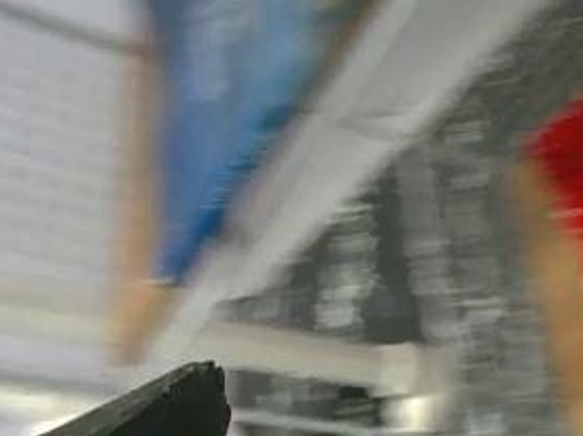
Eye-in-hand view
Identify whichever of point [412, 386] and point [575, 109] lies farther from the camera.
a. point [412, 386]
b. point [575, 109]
a
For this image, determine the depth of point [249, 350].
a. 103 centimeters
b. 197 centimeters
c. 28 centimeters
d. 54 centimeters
d
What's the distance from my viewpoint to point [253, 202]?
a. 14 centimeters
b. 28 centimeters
b
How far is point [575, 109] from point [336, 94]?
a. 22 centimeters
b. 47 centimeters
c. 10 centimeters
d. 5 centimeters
a
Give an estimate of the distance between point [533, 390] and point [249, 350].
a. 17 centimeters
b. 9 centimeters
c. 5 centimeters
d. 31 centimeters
a
